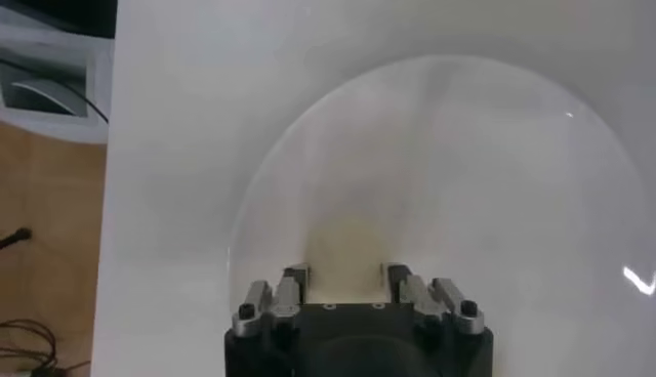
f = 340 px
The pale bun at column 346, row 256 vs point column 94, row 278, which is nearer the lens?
The pale bun at column 346, row 256 is closer.

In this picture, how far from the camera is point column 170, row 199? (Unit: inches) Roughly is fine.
9 inches.

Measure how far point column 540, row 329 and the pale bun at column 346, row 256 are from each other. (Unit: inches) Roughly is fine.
It comes to 6 inches.

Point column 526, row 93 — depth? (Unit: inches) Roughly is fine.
10 inches, roughly.

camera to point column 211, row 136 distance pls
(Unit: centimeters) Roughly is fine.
The camera is 24 centimeters from point column 211, row 136.

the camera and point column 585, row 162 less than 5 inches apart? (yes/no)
No.

